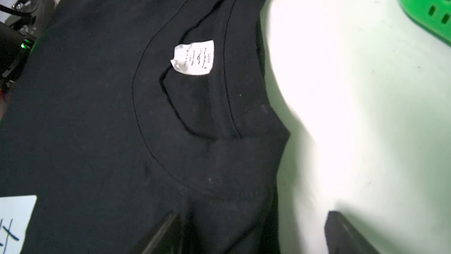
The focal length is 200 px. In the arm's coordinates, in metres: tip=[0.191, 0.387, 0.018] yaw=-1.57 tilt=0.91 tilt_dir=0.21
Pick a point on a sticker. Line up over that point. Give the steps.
Sticker: pixel (192, 62)
Going straight down, the gripper lands at: (250, 222)
Gap right in the picture ≈ -0.042 m
Gap up in the picture ≈ 0.092 m
Picture right, in the arm's axes = (cos(yaw), sin(yaw)) = (cos(-1.57), sin(-1.57)) = (0.001, -1.000)
Picture up, in the arm's axes = (-sin(yaw), cos(yaw)) = (1.000, 0.001)
Move = gap right × picture right + gap up × picture up = -0.042 × (0.001, -1.000) + 0.092 × (1.000, 0.001) = (0.092, 0.042) m
Goal = tip + move = (0.191, 0.387) + (0.092, 0.042) = (0.283, 0.429) m
Length of the move = √(0.092² + 0.042²) = 0.101 m
Already lined up (within 0.02 m)? 0.101 ≥ 0.02, so no
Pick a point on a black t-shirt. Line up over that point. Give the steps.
Black t-shirt: pixel (129, 141)
Going straight down, the gripper lands at: (250, 222)
Gap right in the picture ≈ -0.084 m
Gap up in the picture ≈ 0.042 m
Picture right, in the arm's axes = (cos(yaw), sin(yaw)) = (cos(-1.57), sin(-1.57)) = (0.001, -1.000)
Picture up, in the arm's axes = (-sin(yaw), cos(yaw)) = (1.000, 0.001)
Move = gap right × picture right + gap up × picture up = -0.084 × (0.001, -1.000) + 0.042 × (1.000, 0.001) = (0.042, 0.084) m
Goal = tip + move = (0.191, 0.387) + (0.042, 0.084) = (0.233, 0.471) m
Length of the move = √(0.042² + 0.084²) = 0.094 m
Already lined up (within 0.02 m)? 0.094 ≥ 0.02, so no
